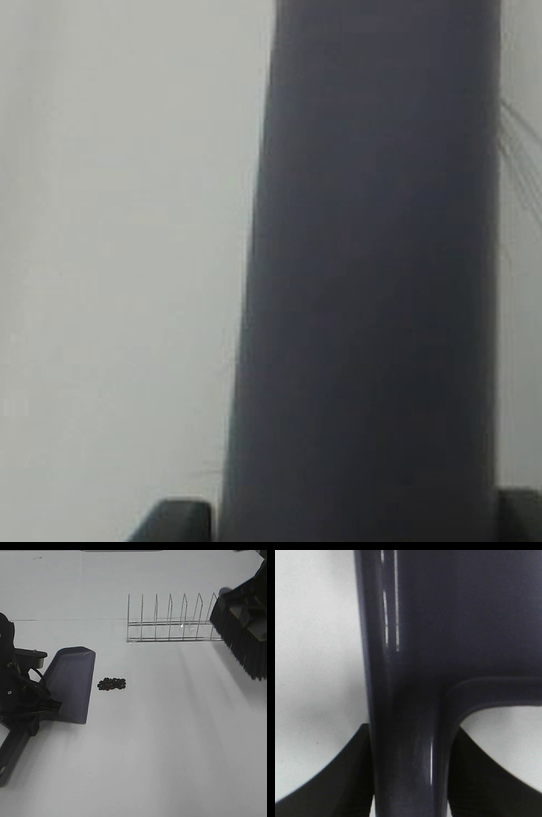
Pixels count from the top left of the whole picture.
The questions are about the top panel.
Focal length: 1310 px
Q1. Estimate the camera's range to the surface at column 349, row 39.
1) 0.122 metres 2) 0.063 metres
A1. 1

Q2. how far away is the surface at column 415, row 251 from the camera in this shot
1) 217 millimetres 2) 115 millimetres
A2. 2

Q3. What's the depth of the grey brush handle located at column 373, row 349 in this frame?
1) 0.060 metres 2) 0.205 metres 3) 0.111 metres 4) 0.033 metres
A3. 3

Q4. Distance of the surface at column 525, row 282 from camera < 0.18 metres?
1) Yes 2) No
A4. 2

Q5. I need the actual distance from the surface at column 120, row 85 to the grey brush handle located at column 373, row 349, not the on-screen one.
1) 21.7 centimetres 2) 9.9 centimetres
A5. 1

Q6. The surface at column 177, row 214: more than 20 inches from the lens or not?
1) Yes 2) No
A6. 2

